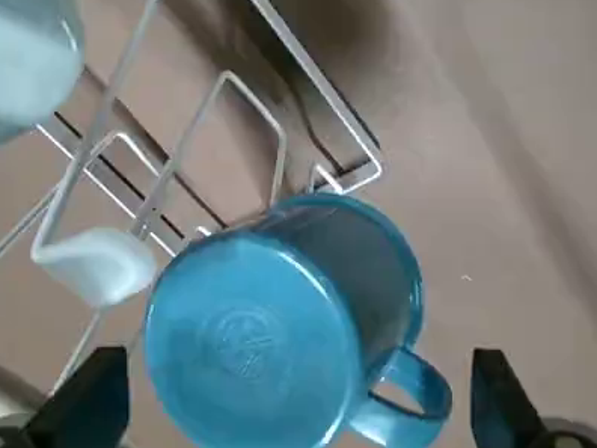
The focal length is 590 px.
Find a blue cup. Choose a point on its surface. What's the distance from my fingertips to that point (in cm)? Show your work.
Where the fingertips would meet: pixel (303, 357), depth ≈ 15.6 cm
Blue cup: pixel (282, 314), depth ≈ 14.8 cm
Forward = object depth - fingertip depth = 14.8 - 15.6 = -0.8 cm
Right of the fingertips ≈ -0.5 cm
Down from the fingertips ≈ -1.4 cm
Total distance = √(forward² + right² + down²) = √((-0.8)² + (-0.5)² + (-1.4)²) = 1.7 cm
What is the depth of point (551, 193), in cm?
31.2
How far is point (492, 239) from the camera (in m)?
0.332
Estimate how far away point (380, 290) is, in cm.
16.6
